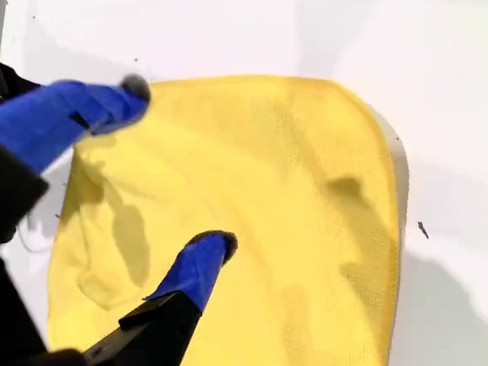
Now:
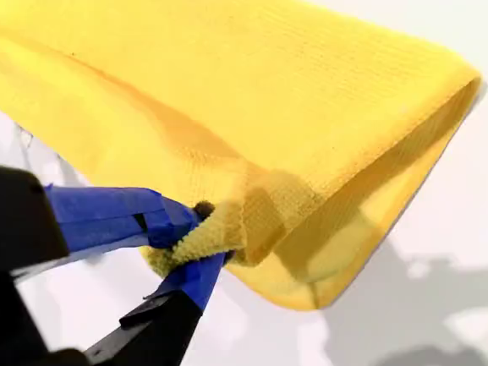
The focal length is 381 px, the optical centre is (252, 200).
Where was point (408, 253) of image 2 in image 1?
out of view
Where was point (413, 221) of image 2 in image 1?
out of view
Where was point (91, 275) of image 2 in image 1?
out of view
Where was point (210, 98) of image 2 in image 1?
out of view
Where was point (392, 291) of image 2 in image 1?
out of view
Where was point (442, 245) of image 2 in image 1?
out of view
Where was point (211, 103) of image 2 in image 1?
out of view
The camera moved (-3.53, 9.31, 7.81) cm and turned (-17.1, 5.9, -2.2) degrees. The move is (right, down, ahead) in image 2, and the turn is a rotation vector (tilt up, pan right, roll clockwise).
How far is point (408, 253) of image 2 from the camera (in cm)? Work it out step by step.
Match in image 1: out of view, so can't triangulate
Depth ~ 17.8 cm
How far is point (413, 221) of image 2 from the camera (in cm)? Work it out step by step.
Match in image 1: out of view, so can't triangulate
Depth ~ 17.3 cm
